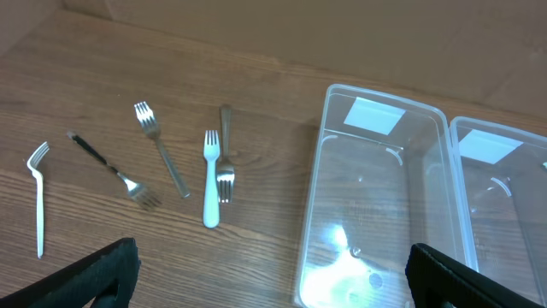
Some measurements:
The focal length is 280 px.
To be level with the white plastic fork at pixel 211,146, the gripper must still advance 13.3 inches.
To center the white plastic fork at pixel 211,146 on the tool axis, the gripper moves 4.0 inches to the left and 4.5 inches down.
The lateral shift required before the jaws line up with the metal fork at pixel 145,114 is 8.4 inches to the left.
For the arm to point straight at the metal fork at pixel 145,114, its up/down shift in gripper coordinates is 2.7 inches down.
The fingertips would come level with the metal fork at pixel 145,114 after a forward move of 14.5 inches.
